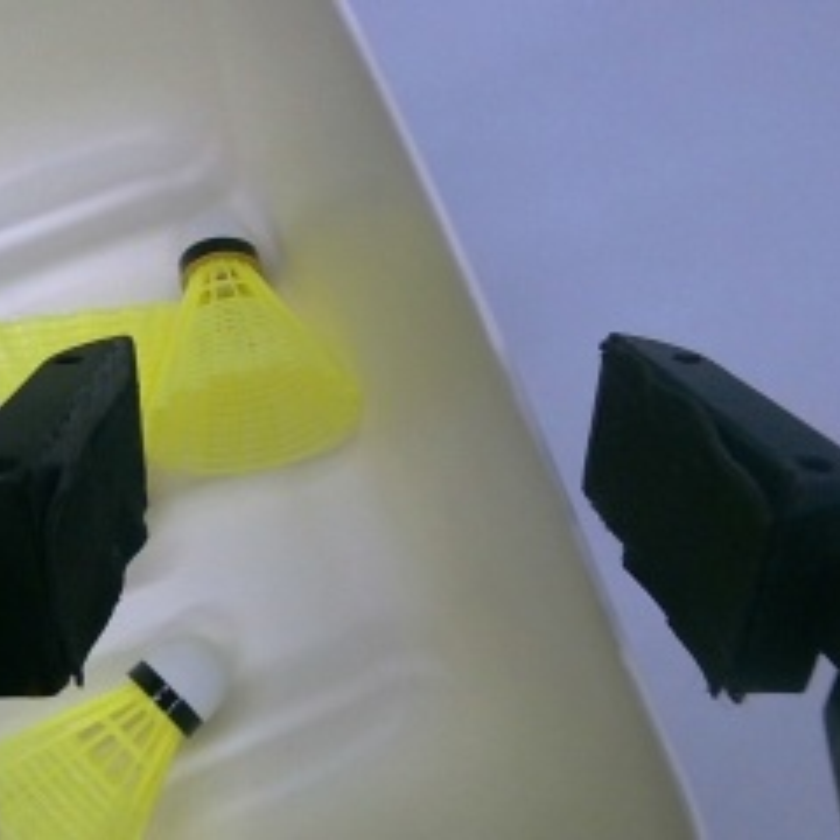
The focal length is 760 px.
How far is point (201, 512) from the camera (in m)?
0.248
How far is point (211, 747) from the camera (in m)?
0.236
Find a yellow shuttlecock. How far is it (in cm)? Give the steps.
Location: (257, 393)
Edges: (252, 250), (252, 467)
Apparent span = 467 - 250 = 217 px
Real span ≈ 6.9 cm
Depth = focal length × real span / apparent span = 760 × 6.9 / 217 = 24.2 cm
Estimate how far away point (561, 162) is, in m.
0.276
